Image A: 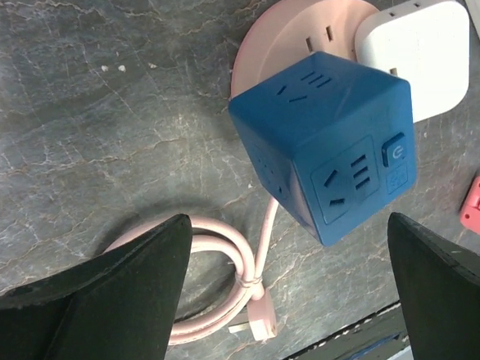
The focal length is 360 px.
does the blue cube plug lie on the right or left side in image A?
right

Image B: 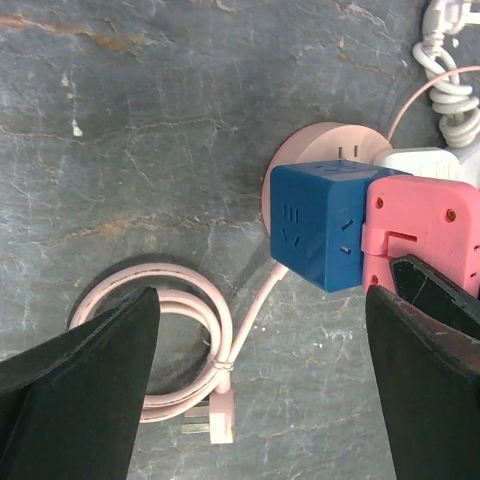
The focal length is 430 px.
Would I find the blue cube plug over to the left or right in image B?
right

